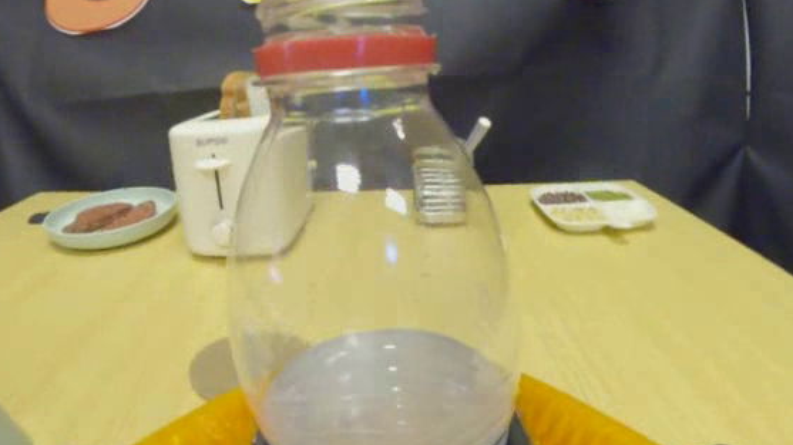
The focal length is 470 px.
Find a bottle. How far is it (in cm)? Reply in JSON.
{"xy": [370, 343], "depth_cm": 8.3}
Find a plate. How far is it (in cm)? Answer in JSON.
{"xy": [592, 204], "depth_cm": 58.8}
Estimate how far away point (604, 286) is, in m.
0.41
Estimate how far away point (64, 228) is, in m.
0.56
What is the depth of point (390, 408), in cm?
8.3
